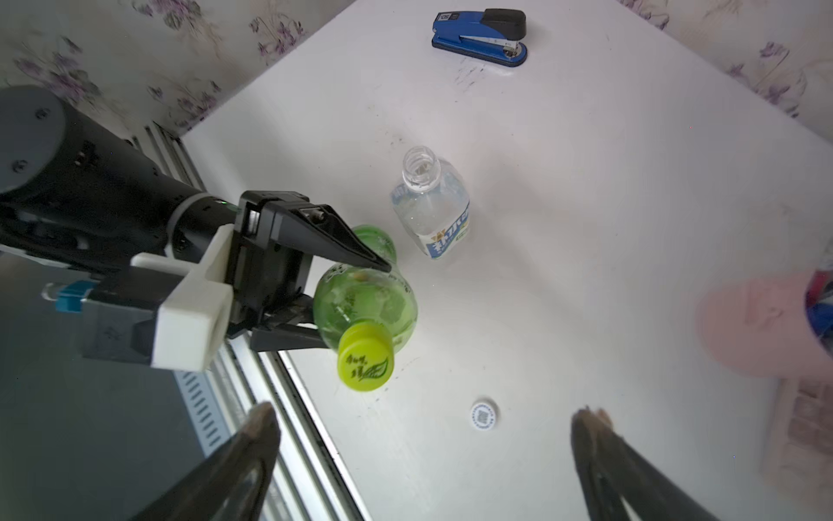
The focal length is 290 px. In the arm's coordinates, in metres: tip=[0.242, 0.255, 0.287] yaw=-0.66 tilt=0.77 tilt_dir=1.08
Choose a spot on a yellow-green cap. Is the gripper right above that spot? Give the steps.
Yellow-green cap: at (365, 344)
Where the gripper would land: (457, 371)
Error right in the picture ≈ -0.036 m
Error up in the picture ≈ 0.024 m
Picture right, in the arm's axes = (cos(yaw), sin(yaw)) = (cos(-0.66), sin(-0.66)) = (0.790, -0.613)
Picture up, in the arm's axes = (-sin(yaw), cos(yaw)) = (0.613, 0.790)
Move = error right · picture right + error up · picture up = -0.036 · (0.790, -0.613) + 0.024 · (0.613, 0.790) = (-0.014, 0.041) m
Goal = tip + move = (0.242, 0.255) + (-0.014, 0.041) = (0.228, 0.296) m
Distance to move = √((-0.014)² + 0.041²) = 0.043 m
Lined up (within 0.02 m)? 0.043 ≥ 0.02, so no
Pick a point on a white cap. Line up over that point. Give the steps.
White cap: at (484, 409)
Where the gripper would land: (457, 371)
Error right in the picture ≈ 0.029 m
Error up in the picture ≈ -0.039 m
Picture right, in the arm's axes = (cos(yaw), sin(yaw)) = (cos(-0.66), sin(-0.66)) = (0.790, -0.613)
Picture up, in the arm's axes = (-sin(yaw), cos(yaw)) = (0.613, 0.790)
Move = error right · picture right + error up · picture up = 0.029 · (0.790, -0.613) + (-0.039) · (0.613, 0.790) = (-0.001, -0.049) m
Goal = tip + move = (0.242, 0.255) + (-0.001, -0.049) = (0.241, 0.206) m
Distance to move = √((-0.001)² + (-0.049)²) = 0.049 m
Lined up to begin with (within 0.02 m)? 0.049 ≥ 0.02, so no
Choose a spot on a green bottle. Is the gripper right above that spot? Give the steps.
Green bottle: at (365, 302)
Where the gripper would land: (457, 371)
Error right in the picture ≈ -0.047 m
Error up in the picture ≈ 0.049 m
Picture right, in the arm's axes = (cos(yaw), sin(yaw)) = (cos(-0.66), sin(-0.66)) = (0.790, -0.613)
Picture up, in the arm's axes = (-sin(yaw), cos(yaw)) = (0.613, 0.790)
Move = error right · picture right + error up · picture up = -0.047 · (0.790, -0.613) + 0.049 · (0.613, 0.790) = (-0.007, 0.068) m
Goal = tip + move = (0.242, 0.255) + (-0.007, 0.068) = (0.235, 0.323) m
Distance to move = √((-0.007)² + 0.068²) = 0.068 m
Lined up (within 0.02 m)? 0.068 ≥ 0.02, so no
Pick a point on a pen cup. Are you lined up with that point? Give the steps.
Pen cup: at (756, 333)
Where the gripper would land: (457, 371)
Error right in the picture ≈ 0.329 m
Error up in the picture ≈ 0.043 m
Picture right, in the arm's axes = (cos(yaw), sin(yaw)) = (cos(-0.66), sin(-0.66)) = (0.790, -0.613)
Picture up, in the arm's axes = (-sin(yaw), cos(yaw)) = (0.613, 0.790)
Move = error right · picture right + error up · picture up = 0.329 · (0.790, -0.613) + 0.043 · (0.613, 0.790) = (0.286, -0.168) m
Goal = tip + move = (0.242, 0.255) + (0.286, -0.168) = (0.528, 0.087) m
Distance to move = √(0.286² + (-0.168)²) = 0.332 m
Lined up (within 0.02 m)? 0.332 ≥ 0.02, so no
